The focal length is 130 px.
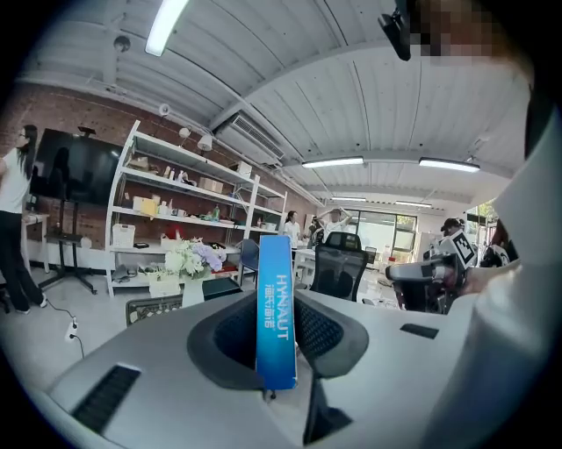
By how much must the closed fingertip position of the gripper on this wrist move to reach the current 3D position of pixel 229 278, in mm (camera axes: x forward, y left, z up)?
(710, 332, -303)

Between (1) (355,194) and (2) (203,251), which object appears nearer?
(2) (203,251)

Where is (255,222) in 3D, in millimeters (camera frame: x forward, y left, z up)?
(3288, 581, 73)

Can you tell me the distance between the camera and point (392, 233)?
4586 millimetres

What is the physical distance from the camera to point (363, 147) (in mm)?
2064

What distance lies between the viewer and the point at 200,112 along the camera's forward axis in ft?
5.673

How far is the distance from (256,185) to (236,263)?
5.132 feet

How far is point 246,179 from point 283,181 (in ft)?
5.825

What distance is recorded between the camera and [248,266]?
2.076m

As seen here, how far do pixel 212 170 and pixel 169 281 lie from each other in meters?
1.719

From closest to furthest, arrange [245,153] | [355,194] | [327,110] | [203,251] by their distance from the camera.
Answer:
[203,251]
[327,110]
[245,153]
[355,194]

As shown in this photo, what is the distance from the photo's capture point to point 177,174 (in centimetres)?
175.8

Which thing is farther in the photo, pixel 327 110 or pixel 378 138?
pixel 378 138

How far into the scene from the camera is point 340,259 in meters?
1.166

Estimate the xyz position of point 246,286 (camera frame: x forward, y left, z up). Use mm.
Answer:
(2162, 558, -1072)

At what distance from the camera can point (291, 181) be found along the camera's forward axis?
365.6cm

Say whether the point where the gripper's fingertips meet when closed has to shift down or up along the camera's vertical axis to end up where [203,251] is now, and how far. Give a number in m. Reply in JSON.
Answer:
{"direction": "down", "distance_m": 0.038}

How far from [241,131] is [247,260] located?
7.309 ft

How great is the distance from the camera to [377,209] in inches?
194.97

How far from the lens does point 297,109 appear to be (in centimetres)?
158.4

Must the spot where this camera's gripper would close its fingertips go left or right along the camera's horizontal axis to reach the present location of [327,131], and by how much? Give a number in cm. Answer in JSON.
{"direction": "right", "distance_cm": 84.6}

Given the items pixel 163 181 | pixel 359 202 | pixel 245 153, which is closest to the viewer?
pixel 163 181

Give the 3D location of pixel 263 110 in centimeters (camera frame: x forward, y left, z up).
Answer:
(168.7, 22.5, 181.6)

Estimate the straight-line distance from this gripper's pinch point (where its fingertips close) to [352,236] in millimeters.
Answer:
1289

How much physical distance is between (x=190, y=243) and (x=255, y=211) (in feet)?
9.331

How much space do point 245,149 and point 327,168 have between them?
219.1 centimetres

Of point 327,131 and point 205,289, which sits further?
point 327,131
